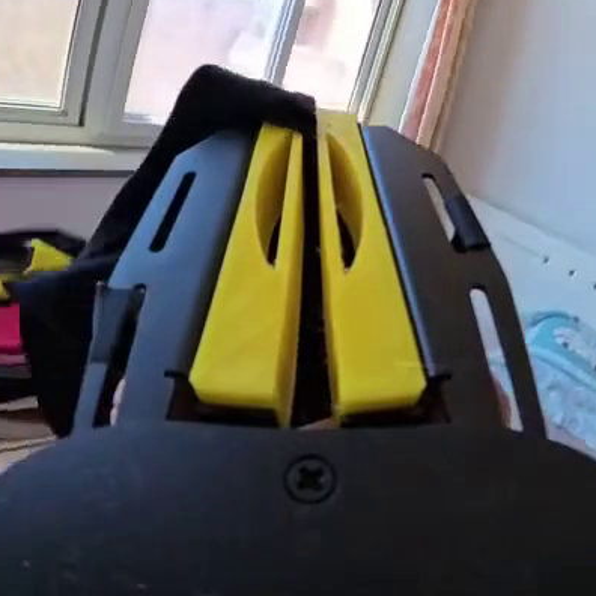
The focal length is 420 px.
less depth (the point at x=557, y=407 vs the point at x=401, y=24) = the point at x=557, y=407
lens-to-point at x=574, y=218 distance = 6.6 ft
measured depth of the point at x=518, y=76 = 6.5 ft
distance camera to the point at x=589, y=35 = 5.4 ft
